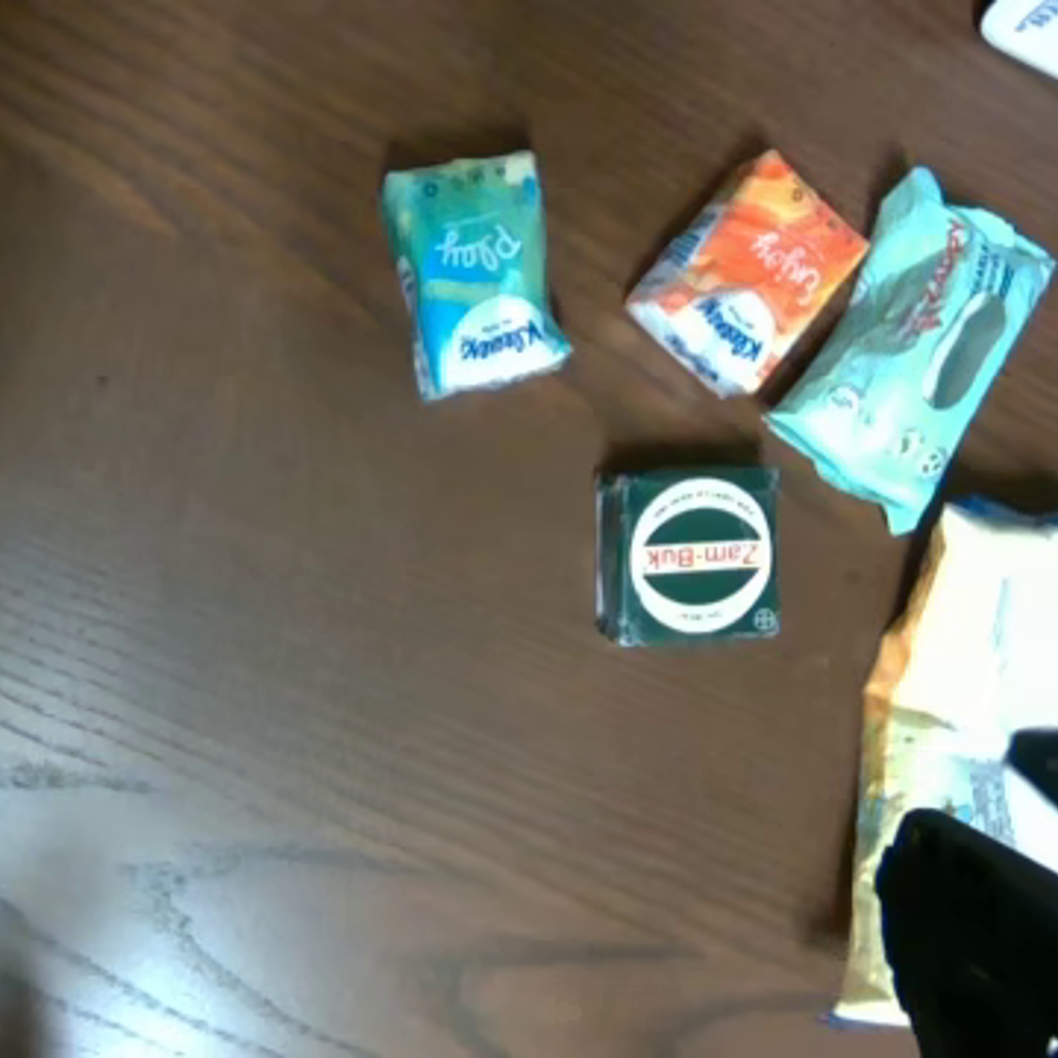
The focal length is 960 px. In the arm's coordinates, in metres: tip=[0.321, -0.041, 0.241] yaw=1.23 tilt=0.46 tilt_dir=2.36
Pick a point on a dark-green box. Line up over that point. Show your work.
Dark-green box: at (683, 518)
Spot straight below the gripper: (264, 595)
Gap right in the image ≈ 0.146 m
Gap up in the image ≈ 0.028 m
Image right, in the arm's axes = (cos(yaw), sin(yaw)) = (cos(1.23), sin(1.23)) = (0.334, 0.942)
Image up, in the arm's axes = (-sin(yaw), cos(yaw)) = (-0.942, 0.334)
Move = gap right × image right + gap up × image up = 0.146 × (0.334, 0.942) + 0.028 × (-0.942, 0.334) = (0.022, 0.147) m
Goal = tip + move = (0.321, -0.041) + (0.022, 0.147) = (0.343, 0.106) m
Length of the move = √(0.022² + 0.147²) = 0.149 m
Already lined up (within 0.02 m)? 0.149 ≥ 0.02, so no
